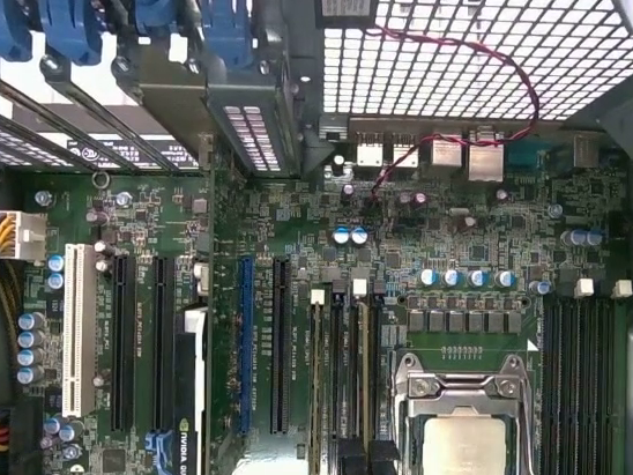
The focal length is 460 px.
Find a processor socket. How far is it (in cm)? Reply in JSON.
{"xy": [466, 451], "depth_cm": 23.6}
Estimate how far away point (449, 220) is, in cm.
24.4
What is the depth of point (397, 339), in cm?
24.3
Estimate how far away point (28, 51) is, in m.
0.125
